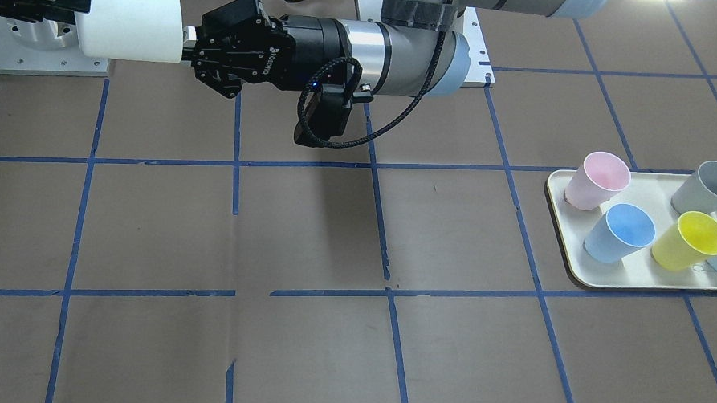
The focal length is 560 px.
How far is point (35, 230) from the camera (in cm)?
88.8
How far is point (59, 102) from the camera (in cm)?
102.2
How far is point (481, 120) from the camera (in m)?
1.038
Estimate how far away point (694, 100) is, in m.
1.093
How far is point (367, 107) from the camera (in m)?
1.043
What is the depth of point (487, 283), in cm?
87.5
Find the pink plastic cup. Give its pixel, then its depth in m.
(600, 175), 0.938 m
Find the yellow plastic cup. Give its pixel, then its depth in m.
(694, 237), 0.884 m
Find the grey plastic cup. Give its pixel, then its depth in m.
(713, 186), 0.925 m
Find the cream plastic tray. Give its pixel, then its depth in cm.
(639, 239), 86.9 cm
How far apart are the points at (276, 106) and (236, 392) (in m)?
0.515
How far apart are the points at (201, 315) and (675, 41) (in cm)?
112.7
